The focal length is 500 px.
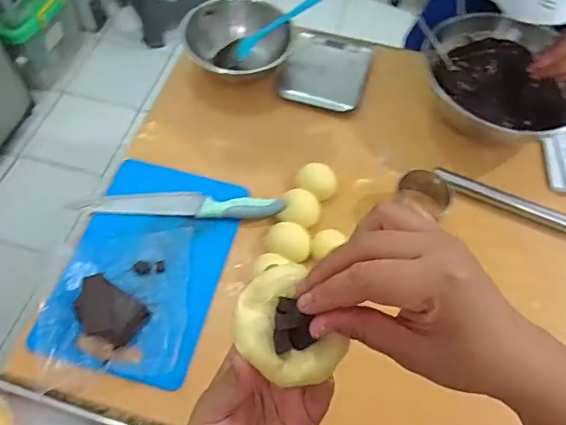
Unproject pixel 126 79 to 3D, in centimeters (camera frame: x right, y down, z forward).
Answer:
(-57.3, -49.0, 181.0)

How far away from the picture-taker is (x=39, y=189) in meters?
1.65

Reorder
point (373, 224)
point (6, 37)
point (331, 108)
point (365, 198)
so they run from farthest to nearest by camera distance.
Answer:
point (6, 37) > point (331, 108) > point (365, 198) > point (373, 224)

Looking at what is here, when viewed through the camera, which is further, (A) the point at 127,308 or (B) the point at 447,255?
(A) the point at 127,308

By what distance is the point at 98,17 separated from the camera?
6.409ft

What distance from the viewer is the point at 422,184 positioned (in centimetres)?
70.3

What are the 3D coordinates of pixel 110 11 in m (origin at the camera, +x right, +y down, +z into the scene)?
(-0.706, -0.824, 2.008)

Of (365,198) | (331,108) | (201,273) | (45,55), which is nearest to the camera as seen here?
(201,273)

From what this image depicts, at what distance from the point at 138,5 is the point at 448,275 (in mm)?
1979

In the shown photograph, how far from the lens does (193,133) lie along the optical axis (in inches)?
31.06

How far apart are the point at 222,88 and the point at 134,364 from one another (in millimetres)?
469

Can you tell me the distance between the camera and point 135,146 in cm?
76.1

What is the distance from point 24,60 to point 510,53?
1513 millimetres

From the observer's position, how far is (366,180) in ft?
2.51

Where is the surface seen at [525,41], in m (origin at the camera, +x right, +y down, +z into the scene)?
(0.395, -0.279, 0.799)

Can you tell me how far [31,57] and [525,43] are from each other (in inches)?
60.39

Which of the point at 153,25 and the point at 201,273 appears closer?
the point at 201,273

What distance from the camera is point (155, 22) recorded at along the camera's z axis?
73.87 inches

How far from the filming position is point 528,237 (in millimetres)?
695

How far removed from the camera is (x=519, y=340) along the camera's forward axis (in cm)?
26.3

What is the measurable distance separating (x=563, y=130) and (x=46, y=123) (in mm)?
1558

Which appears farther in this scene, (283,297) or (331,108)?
(331,108)

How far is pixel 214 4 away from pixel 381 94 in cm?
32.3
